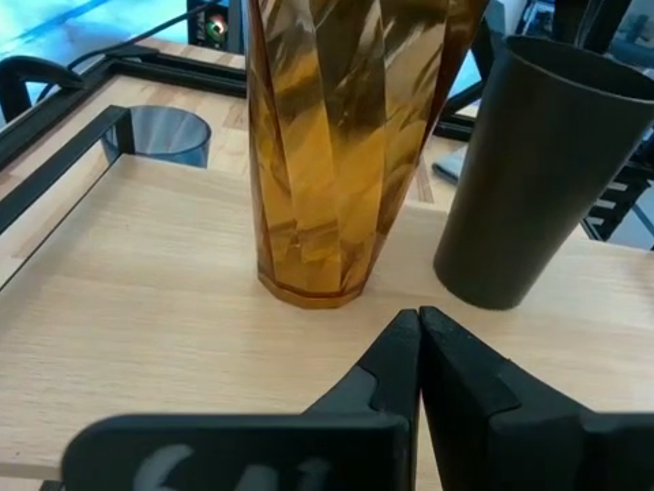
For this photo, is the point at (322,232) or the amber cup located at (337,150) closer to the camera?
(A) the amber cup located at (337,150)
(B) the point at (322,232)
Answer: A
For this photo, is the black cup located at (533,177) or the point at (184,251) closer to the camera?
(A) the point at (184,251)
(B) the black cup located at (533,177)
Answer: B
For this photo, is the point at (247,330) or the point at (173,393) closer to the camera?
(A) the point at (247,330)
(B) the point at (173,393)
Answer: B
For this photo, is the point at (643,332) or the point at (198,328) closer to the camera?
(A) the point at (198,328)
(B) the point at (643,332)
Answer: A
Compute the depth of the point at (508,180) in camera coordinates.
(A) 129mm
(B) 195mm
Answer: B
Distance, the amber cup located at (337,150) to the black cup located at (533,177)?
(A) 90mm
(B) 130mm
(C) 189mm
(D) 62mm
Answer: A
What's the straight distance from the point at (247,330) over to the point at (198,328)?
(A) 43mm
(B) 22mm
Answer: B
